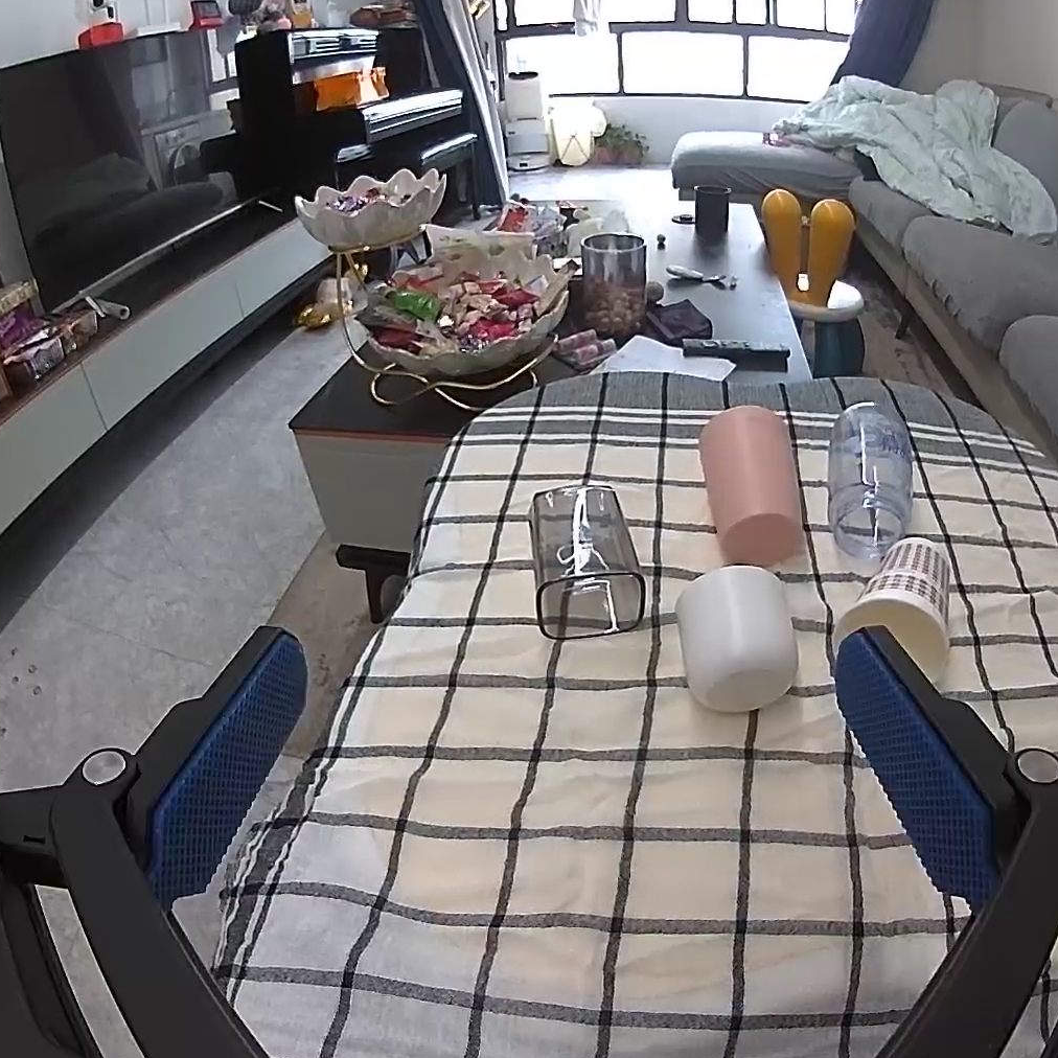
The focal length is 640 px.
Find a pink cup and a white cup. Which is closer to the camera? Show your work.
Pink cup: at (751, 485), depth ≈ 43.4 cm
White cup: at (736, 636), depth ≈ 33.3 cm
Compare the depths: 33.3 < 43.4
Answer: white cup
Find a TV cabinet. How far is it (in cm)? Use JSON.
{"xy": [54, 389], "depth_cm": 110.7}
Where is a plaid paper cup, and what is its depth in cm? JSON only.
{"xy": [903, 596], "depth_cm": 32.4}
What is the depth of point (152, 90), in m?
1.521
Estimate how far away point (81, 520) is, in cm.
129.0
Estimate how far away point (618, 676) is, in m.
0.376
